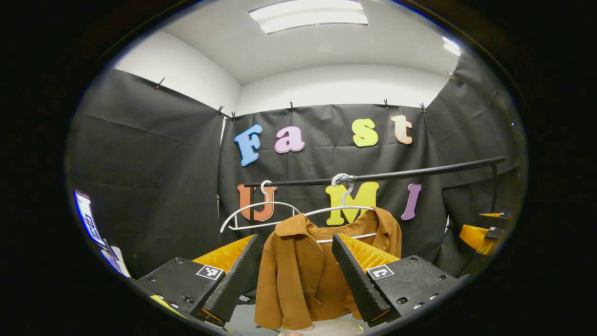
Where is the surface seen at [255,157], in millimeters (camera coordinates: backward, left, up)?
(-1061, 314, 100)

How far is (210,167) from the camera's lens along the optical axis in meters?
1.00

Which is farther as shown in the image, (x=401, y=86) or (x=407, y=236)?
(x=401, y=86)

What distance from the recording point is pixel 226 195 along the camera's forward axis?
1009 mm

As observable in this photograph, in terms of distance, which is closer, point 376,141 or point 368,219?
point 368,219

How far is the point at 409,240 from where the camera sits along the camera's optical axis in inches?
25.94

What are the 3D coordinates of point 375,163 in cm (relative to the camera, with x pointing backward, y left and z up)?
(-87.0, -49.8, 5.0)

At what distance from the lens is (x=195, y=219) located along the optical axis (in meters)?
0.76

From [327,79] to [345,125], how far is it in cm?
142.1

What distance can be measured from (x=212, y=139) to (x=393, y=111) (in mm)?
1518

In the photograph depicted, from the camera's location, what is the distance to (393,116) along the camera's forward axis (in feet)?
2.98

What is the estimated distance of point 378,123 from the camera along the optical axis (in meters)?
0.94

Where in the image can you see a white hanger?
(343, 207)

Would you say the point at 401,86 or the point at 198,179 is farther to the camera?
the point at 401,86

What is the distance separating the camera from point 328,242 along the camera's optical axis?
0.31 m

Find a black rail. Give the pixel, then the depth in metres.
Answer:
[396, 174], 0.264 metres

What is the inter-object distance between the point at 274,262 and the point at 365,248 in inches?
11.32

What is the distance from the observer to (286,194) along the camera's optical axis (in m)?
0.94

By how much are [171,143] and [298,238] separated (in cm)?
106.9
